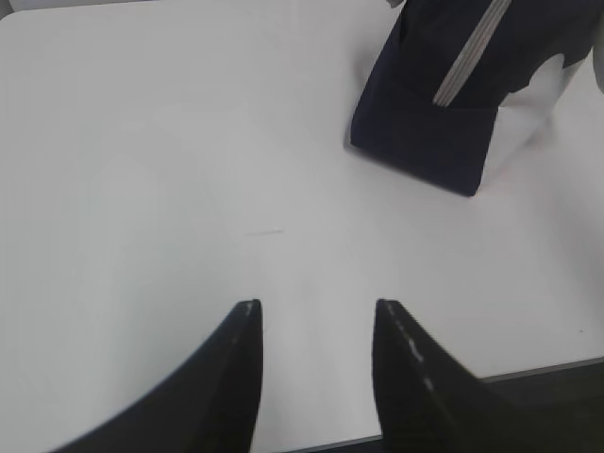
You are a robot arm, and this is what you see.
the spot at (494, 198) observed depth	48.8 centimetres
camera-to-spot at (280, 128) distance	55.7 centimetres
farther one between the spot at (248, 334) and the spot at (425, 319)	the spot at (425, 319)
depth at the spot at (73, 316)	41.4 centimetres
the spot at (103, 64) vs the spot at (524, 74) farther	the spot at (103, 64)
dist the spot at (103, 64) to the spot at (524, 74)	51.9 centimetres
